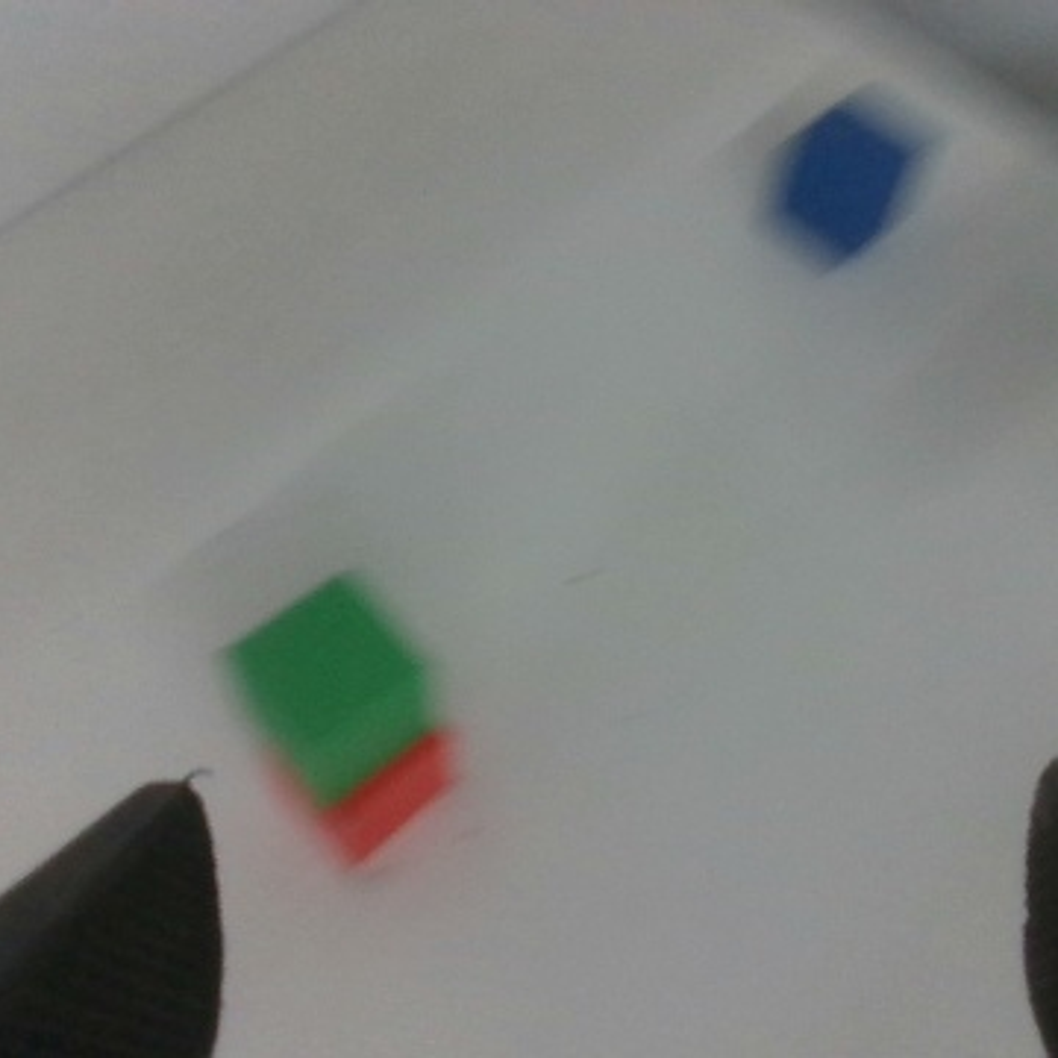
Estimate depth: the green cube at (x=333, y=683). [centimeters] 42.8 cm
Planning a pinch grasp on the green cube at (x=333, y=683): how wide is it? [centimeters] 5.0 cm
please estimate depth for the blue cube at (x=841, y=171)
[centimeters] 63.8 cm
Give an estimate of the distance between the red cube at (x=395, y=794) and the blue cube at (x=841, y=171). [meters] 0.364 m
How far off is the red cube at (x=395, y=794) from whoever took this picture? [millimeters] 482 mm
